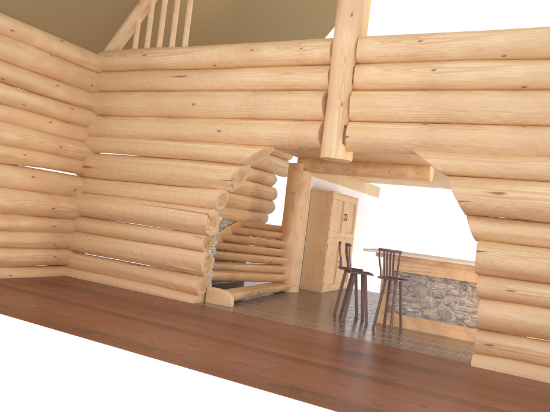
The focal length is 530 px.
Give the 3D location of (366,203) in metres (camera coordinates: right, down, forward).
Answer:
(2.88, -0.08, 16.47)

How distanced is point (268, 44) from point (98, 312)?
4958 mm

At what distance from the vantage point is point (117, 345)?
226 inches

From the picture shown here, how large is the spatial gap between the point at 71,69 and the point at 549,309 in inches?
347

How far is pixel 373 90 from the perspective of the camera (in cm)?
785

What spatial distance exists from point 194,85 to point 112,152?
7.28 ft

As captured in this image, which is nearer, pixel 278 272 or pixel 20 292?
pixel 20 292

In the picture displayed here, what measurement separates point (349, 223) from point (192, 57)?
627 centimetres

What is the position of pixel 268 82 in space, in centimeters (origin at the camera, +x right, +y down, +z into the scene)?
(-10, -203, 865)

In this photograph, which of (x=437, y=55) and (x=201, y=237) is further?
(x=201, y=237)

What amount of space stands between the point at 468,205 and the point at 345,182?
25.4 feet

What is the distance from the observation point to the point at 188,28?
31.8 feet

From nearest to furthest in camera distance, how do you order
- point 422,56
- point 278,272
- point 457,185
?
point 457,185, point 422,56, point 278,272

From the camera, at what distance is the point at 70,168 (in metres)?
10.2

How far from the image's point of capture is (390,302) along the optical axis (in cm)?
910

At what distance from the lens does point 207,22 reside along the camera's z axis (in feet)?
38.3

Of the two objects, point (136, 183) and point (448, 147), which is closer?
point (448, 147)

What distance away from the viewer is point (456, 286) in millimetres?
8600

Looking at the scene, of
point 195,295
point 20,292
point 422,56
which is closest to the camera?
point 422,56

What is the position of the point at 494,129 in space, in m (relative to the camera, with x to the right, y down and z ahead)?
(2.91, -1.01, 6.92)

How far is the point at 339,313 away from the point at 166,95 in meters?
4.97

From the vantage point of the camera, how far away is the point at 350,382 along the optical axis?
5372 millimetres

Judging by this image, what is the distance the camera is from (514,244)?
6780 millimetres
